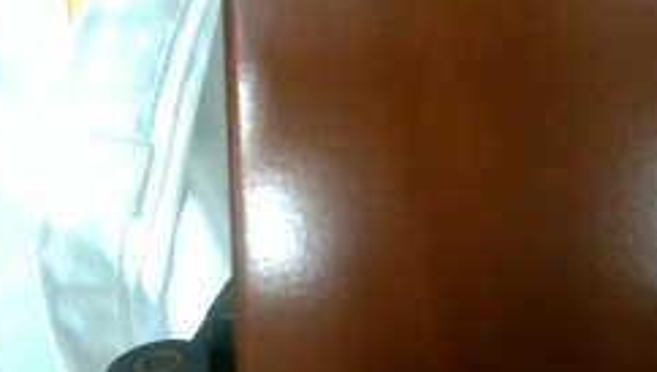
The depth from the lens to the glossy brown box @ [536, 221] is 60 mm.
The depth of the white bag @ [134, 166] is 187 mm.
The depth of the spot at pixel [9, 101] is 244 mm.
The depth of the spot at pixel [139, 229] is 194 mm.
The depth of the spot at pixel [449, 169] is 61 mm.
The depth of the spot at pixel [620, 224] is 58 mm.
